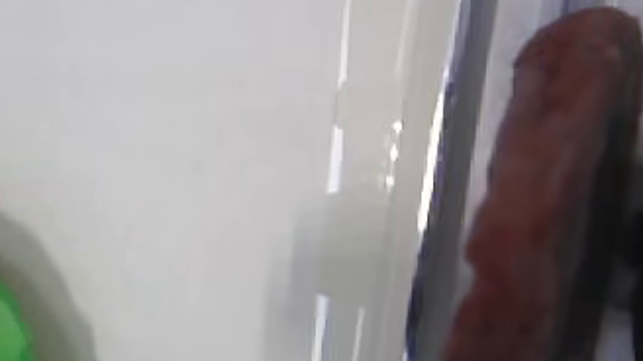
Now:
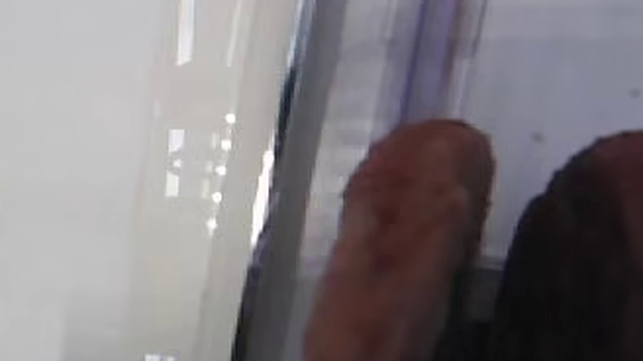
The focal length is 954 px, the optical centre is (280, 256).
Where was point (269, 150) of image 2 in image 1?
[443, 70]
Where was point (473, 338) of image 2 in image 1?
[634, 226]
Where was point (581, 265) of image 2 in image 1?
out of view
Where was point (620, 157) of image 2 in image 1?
out of view
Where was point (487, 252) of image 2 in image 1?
out of view
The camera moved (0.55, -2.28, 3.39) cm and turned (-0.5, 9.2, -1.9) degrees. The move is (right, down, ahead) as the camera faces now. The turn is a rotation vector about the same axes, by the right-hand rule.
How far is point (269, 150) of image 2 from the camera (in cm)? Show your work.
Match in image 1: (443, 70)
Lens distortion: small
Without the rotation = (443, 70) rotated by (0.5, -9.2, 1.9) degrees = (295, 67)
Shift in y = 67 − 150 = -83 px
Pixels from centre = 67 − 256 = -189 px
Depth = (focal length × move down − pixels from centre × move ahead) ÷ shift = (954 × (-2.28) − (-189) × 3.39) ÷ (-83) = (-2175.12 − (-640.71)) ÷ (-83) = -1534.41 ÷ (-83) = 18.5 cm
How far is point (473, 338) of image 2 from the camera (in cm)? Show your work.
Match in image 1: (634, 226)
Lens distortion: small
Without the rotation = (634, 226) rotated by (0.5, -9.2, 1.9) degrees = (469, 228)
Shift in y = 228 − 338 = -110 px
Pixels from centre = 228 − 256 = -28 px
Depth = (focal length × move down − pixels from centre × move ahead) ÷ shift = (954 × (-2.28) − (-28) × 3.39) ÷ (-110) = (-2175.12 − (-94.92)) ÷ (-110) = -2080.2 ÷ (-110) = 18.9 cm
